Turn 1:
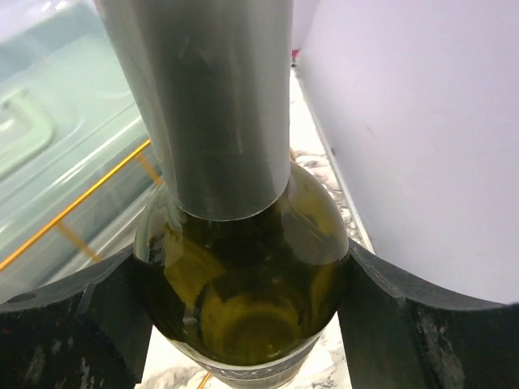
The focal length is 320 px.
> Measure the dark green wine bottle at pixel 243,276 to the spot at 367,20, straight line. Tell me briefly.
Close to 21.4 inches.
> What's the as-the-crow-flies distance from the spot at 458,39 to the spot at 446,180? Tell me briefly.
Approximately 6.8 inches.
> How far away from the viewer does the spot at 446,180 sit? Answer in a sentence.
It's about 16.7 inches away.
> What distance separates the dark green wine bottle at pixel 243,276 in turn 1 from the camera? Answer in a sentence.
Its depth is about 3.5 inches.
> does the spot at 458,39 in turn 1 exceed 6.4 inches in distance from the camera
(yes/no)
Yes
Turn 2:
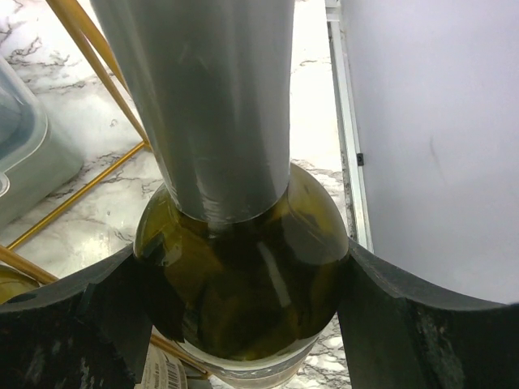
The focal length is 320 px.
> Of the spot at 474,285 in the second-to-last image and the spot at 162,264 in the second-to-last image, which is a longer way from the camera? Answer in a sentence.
It's the spot at 474,285 in the second-to-last image.
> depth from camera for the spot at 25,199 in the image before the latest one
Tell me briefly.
9.5 inches.
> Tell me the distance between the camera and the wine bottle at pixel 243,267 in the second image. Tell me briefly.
Maybe 3.5 inches.
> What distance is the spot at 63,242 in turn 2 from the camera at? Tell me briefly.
Roughly 10.9 inches from the viewpoint.
